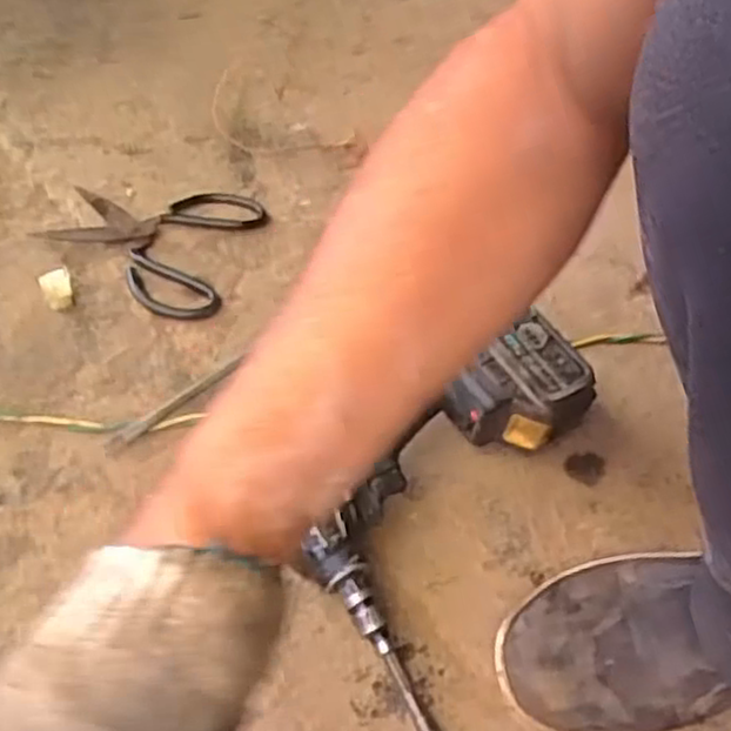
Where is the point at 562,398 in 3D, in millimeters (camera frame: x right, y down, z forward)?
(135, 23, 576)

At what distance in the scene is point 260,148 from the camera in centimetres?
84.7

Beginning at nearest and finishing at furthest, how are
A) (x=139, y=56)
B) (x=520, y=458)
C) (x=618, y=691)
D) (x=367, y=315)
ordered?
1. (x=367, y=315)
2. (x=618, y=691)
3. (x=520, y=458)
4. (x=139, y=56)

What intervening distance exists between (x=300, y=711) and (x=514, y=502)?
20.8cm

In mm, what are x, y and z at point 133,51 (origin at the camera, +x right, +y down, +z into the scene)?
(-267, -362, 959)

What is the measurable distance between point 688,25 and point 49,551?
1.626 feet

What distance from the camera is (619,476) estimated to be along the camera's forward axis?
24.79 inches

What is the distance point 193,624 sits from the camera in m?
0.25

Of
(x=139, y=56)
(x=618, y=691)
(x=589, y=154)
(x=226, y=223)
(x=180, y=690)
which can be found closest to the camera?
(x=180, y=690)

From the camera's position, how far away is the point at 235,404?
300 millimetres

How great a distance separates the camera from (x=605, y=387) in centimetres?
68.5

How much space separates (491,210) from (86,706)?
0.22 m

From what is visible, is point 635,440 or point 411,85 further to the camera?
point 411,85

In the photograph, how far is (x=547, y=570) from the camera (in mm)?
569

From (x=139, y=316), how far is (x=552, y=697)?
423 mm

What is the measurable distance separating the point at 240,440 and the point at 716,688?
1.088ft

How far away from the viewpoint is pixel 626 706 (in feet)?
1.55

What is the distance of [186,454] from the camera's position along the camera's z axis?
29.4cm

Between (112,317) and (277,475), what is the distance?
429mm

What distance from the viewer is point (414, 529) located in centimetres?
58.0

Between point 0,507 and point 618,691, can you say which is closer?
point 618,691

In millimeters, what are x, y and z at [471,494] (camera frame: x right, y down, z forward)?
(76, 92, 601)

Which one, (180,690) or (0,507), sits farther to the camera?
(0,507)
